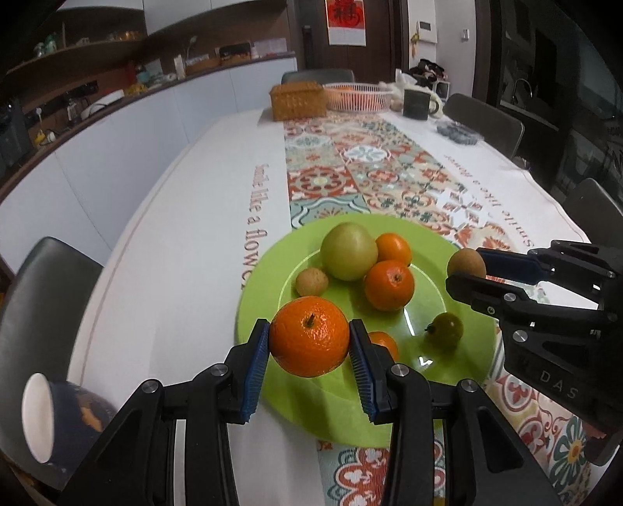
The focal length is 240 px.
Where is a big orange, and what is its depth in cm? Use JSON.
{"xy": [308, 338], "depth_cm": 9.8}
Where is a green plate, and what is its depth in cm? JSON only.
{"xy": [323, 404], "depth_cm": 14.1}
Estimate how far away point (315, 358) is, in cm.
9.8
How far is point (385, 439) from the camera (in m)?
0.115
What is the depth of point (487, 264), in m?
0.131
